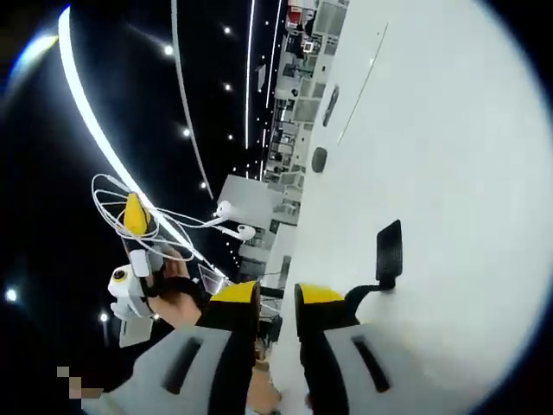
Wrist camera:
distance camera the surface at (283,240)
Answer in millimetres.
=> 2203 mm, roughly.
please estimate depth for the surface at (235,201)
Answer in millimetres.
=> Estimated at 4823 mm.
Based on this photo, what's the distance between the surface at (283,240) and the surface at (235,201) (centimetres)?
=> It comes to 292.3 cm.
